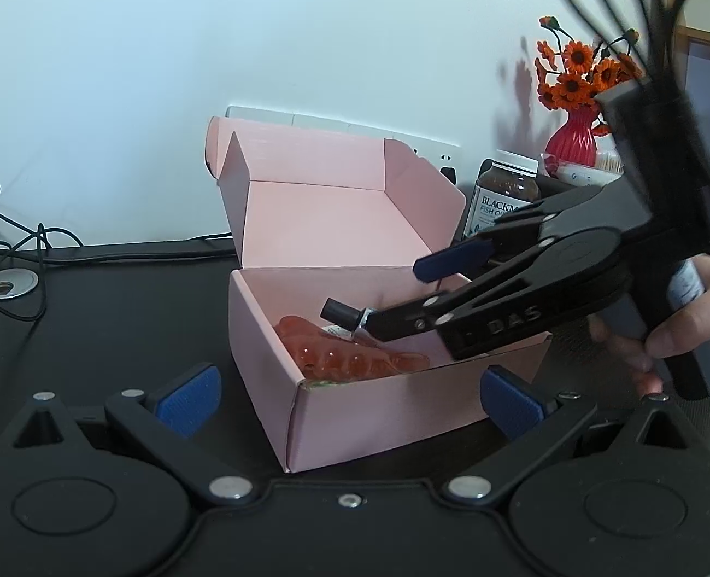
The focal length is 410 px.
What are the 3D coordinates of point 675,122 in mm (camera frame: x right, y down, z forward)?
(118, -59, 106)

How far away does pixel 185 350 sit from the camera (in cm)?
25.1

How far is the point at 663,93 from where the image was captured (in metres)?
0.10

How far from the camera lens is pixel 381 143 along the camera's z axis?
15.11 inches

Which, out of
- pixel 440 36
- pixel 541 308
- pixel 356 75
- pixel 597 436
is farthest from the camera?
pixel 440 36

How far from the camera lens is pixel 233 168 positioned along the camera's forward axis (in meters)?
0.26

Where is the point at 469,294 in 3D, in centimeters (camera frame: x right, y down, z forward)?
(5.1, 0.3, 17.6)

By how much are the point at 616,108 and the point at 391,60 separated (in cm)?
47.6

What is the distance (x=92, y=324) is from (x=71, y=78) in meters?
0.26

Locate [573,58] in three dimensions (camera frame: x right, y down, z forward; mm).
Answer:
(372, -385, 540)

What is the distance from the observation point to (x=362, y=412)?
178 millimetres

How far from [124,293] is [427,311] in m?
0.25

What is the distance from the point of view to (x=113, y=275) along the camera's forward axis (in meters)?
0.32

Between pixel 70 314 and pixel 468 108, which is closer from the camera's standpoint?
pixel 70 314

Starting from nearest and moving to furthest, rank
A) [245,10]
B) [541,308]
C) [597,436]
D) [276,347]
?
[597,436] < [541,308] < [276,347] < [245,10]

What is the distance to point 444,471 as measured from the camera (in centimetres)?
19.6

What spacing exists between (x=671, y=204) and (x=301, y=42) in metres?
0.45

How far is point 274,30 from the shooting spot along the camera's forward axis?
405mm

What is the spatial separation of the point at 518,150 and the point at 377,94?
1.308 feet

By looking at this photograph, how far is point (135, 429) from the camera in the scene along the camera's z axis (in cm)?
7.4

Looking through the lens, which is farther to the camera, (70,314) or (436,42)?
(436,42)

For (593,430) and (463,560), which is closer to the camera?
(463,560)

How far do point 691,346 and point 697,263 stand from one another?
4.4 cm
